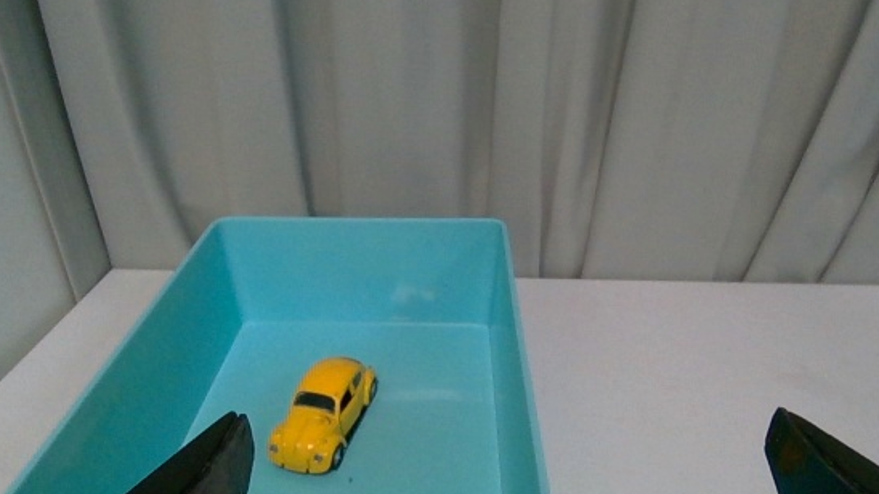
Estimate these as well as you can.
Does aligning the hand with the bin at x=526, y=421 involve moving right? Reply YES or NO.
YES
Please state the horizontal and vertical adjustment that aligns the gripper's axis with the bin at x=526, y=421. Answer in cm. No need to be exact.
3cm to the right / 15cm down
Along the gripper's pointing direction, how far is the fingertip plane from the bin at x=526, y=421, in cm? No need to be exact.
17cm
